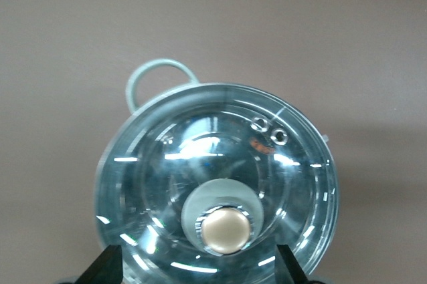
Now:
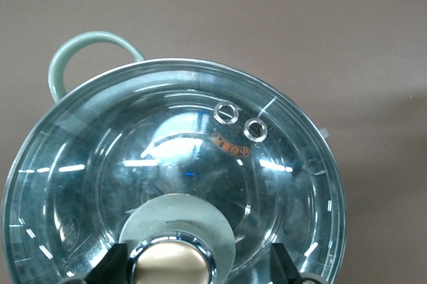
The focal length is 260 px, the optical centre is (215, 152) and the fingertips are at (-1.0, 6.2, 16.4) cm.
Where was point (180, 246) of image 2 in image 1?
[231, 211]
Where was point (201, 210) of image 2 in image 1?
[241, 189]
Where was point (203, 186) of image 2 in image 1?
[227, 174]
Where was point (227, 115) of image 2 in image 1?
[261, 125]
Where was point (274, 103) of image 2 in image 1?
[292, 115]
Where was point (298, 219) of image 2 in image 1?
[301, 205]
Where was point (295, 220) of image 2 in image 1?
[299, 206]
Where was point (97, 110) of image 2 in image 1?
[161, 116]
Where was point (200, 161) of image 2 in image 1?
[227, 155]
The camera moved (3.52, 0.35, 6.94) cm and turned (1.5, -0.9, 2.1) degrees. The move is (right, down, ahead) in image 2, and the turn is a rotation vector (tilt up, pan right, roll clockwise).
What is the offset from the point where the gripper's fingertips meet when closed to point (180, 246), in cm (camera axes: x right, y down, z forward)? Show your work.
In image 1: (231, 211)
Lens distortion: small
With the camera's turn undone = (231, 211) rotated by (-1.5, 0.9, -2.1) degrees = (238, 218)
Parallax in x = 238 − 180 = 58 px
Pixels from centre = 238 − 215 = 23 px
Depth = (focal length × move right − pixels from centre × move ahead) / parallax = (260 × 3.52 − 23 × 6.94) / 58 = (915.2 − 159.62) / 58 = 755.58 / 58 = 13.0 cm
Right of the camera = (x − centre x) × depth / focal length = (180 − 215) × 13.0 / 260 = -1.8 cm
Down from the camera = (y − centre y) × depth / focal length = (246 − 152) × 13.0 / 260 = 4.7 cm
From the fingertips = (right, down, depth) − fingertips = (-1.8, 4.7, 13.0) − (-1.0, 6.2, 16.4) = (-0.8, -1.5, -3.4) cm
Would closing now pinch that exact spot? no
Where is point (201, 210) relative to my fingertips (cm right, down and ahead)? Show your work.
In image 1: (241, 189)
Lens distortion: small
With the camera's turn undone = (241, 189) rotated by (-1.5, 0.9, -2.1) degrees = (247, 195)
Parallax in x = 247 − 201 = 46 px
Pixels from centre = 247 − 215 = 32 px
Depth = (focal length × move right − pixels from centre × move ahead) / parallax = (260 × 3.52 − 32 × 6.94) / 46 = (915.2 − 222.08) / 46 = 693.12 / 46 = 15.1 cm
Right of the camera = (x − centre x) × depth / focal length = (201 − 215) × 15.1 / 260 = -0.8 cm
Down from the camera = (y − centre y) × depth / focal length = (210 − 152) × 15.1 / 260 = 3.4 cm
From the fingertips = (right, down, depth) − fingertips = (-0.8, 3.4, 15.1) − (-1.0, 6.2, 16.4) = (0.2, -2.8, -1.3) cm
Would closing now pinch that exact spot? no
